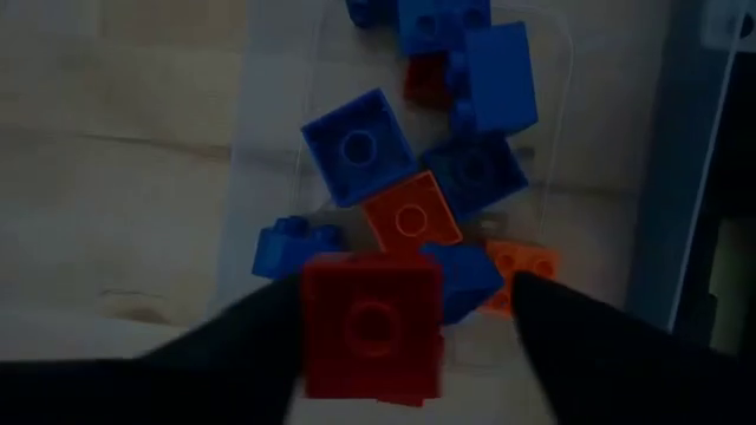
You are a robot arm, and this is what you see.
<question>Is the red block at 372,325 at a distance of less than 60 mm from the tips of the gripper fingers? Answer in JSON.</question>
<answer>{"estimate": true}</answer>
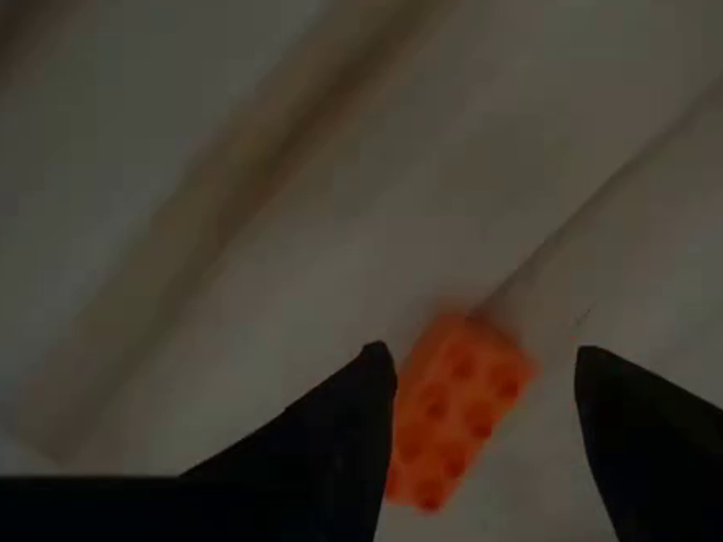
<question>Is the orange brick at 454,406 at a distance of less than 100 mm from the tips of the gripper fingers? Answer in JSON.</question>
<answer>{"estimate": true}</answer>
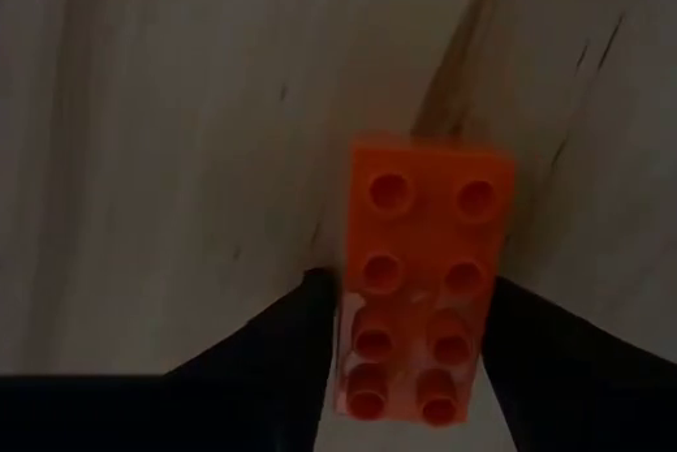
<question>Is the brick at a distance of less than 40 mm from the tips of the gripper fingers? Answer in JSON.</question>
<answer>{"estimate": true}</answer>
